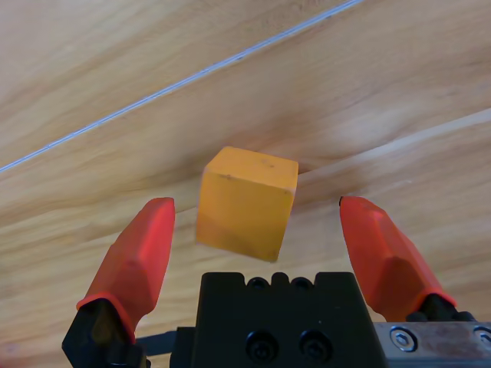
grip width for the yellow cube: 0.038 metres.
